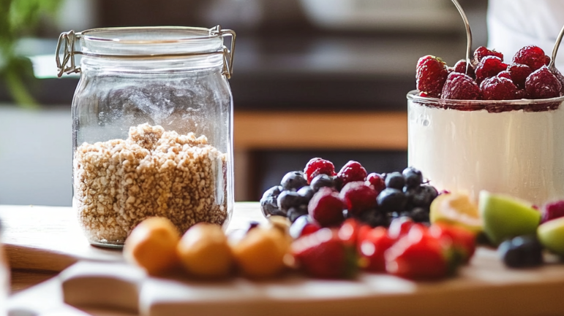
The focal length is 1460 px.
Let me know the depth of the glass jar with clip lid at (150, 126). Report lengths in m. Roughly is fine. 1.10 metres
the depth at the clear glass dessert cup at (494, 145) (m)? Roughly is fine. 1.07 metres
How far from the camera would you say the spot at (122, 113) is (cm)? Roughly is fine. 109 centimetres
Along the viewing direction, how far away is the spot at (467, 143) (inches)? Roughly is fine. 42 inches
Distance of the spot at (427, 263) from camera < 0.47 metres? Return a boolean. false
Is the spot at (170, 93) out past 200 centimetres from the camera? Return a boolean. false
